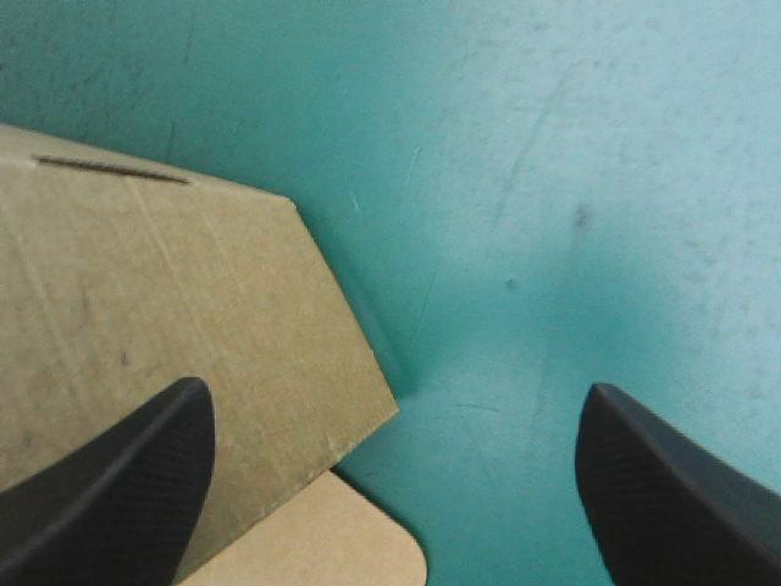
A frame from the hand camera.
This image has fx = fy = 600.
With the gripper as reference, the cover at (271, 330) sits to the left.
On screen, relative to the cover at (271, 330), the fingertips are lower.
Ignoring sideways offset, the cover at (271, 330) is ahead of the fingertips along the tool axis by 7.4 cm.
